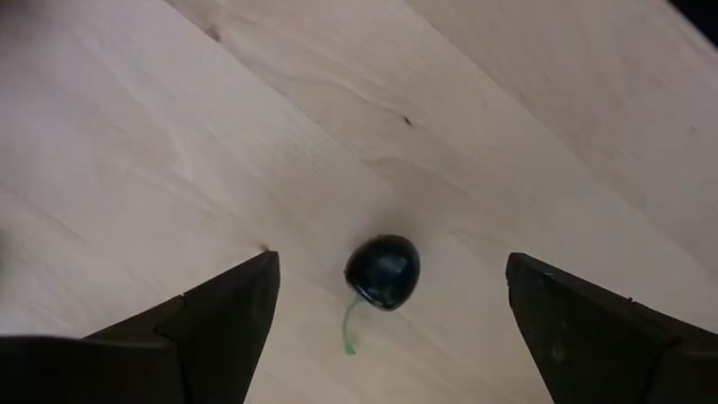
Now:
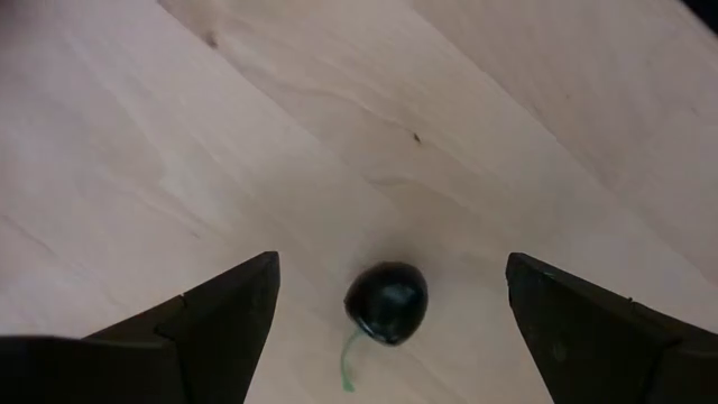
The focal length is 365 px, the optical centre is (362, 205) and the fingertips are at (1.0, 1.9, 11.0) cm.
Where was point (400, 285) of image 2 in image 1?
[394, 255]
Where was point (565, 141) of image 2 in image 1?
[548, 123]
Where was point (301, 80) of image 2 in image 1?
[300, 70]
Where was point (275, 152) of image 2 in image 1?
[279, 138]
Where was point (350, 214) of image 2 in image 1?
[348, 193]
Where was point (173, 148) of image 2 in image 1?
[184, 137]
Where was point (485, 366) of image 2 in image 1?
[474, 327]
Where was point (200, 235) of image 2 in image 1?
[213, 216]
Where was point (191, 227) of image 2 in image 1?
[204, 208]
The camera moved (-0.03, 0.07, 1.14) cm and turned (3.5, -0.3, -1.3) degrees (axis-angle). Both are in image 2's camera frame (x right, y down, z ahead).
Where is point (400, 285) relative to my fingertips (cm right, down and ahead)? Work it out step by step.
Match in image 1: (394, 255)
Lens distortion: small
Without the rotation = (394, 255) rotated by (-3.5, 0.3, 1.3) degrees = (395, 279)
Parallax in y = 279 - 285 = -6 px, too small to triangulate
Depth by eye ≈ 10.6 cm
Right of the camera = (x - centre x) · depth / focal length = (400 - 362) · 10.6 / 365 = 1.1 cm
Down from the camera = (y - centre y) · depth / focal length = (285 - 205) · 10.6 / 365 = 2.3 cm
From the fingertips = (right, down, depth) - fingertips = (1.1, 2.3, 10.6) - (1.0, 1.9, 11.0) = (0.1, 0.4, -0.4) cm
Would the fingertips close on that exact spot? yes
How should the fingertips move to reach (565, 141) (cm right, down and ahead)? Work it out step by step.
Match in image 1: (548, 123)
Lens distortion: small, but the shift is too small to rely on once the turn is undone
Depth by eye ≈ 10.7 cm
Right of the camera = (x - centre x) · depth / focal length = (565 - 362) · 10.7 / 365 = 6.0 cm
Down from the camera = (y - centre y) · depth / focal length = (141 - 205) · 10.7 / 365 = -1.9 cm
From the fingertips = (right, down, depth) - fingertips = (6.0, -1.9, 10.7) - (1.0, 1.9, 11.0) = (5.0, -3.8, -0.3) cm
Would the fingertips close on that exact spot? no
